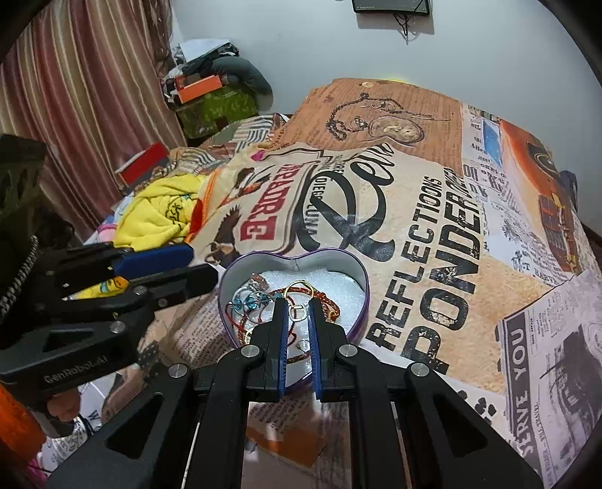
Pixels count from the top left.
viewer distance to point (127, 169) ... 879 millimetres
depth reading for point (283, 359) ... 78 millimetres
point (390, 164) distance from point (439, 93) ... 507 millimetres
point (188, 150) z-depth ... 851 millimetres
